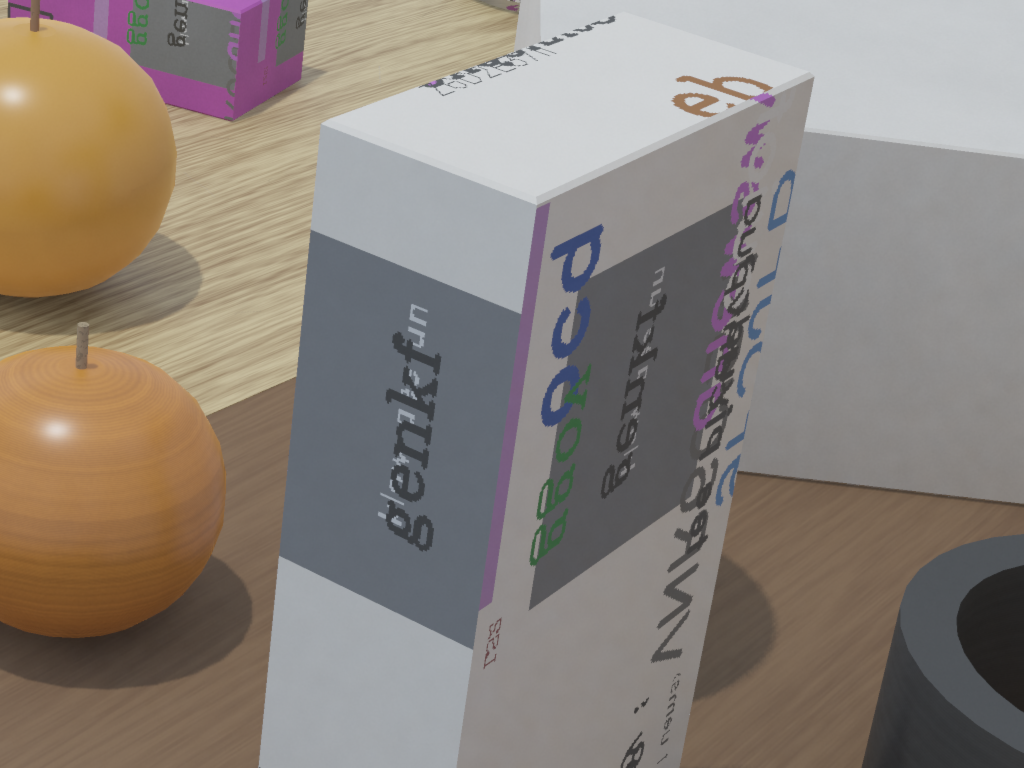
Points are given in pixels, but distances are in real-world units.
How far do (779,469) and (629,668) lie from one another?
20.9 cm

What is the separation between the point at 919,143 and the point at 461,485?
0.863 feet

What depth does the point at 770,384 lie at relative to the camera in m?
0.616

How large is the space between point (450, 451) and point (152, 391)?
161mm

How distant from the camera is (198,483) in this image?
50.2cm

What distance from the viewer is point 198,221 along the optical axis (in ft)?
2.400

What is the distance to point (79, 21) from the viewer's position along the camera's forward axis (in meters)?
0.817

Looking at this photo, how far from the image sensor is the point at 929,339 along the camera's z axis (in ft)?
2.001

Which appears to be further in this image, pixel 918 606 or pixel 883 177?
pixel 883 177

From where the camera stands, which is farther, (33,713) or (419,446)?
(33,713)

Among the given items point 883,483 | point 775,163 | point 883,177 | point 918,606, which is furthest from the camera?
point 883,483

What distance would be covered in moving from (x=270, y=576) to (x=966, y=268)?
0.195m

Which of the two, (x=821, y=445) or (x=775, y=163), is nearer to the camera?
(x=775, y=163)

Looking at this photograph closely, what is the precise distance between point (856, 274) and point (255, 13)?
286mm

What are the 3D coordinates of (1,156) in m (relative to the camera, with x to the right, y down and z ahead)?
(-0.136, -0.060, 0.621)

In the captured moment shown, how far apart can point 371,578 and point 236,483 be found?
0.718 feet

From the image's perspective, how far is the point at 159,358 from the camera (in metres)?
0.645

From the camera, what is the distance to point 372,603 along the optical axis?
378 millimetres

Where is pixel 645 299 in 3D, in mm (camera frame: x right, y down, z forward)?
(22, -14, 377)

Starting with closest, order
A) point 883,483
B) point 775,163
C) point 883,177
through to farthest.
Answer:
point 775,163, point 883,177, point 883,483

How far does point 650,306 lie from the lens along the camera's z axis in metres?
0.379

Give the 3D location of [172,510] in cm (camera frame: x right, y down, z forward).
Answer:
(-7.2, 2.7, 49.5)

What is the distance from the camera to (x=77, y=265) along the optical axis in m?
0.642
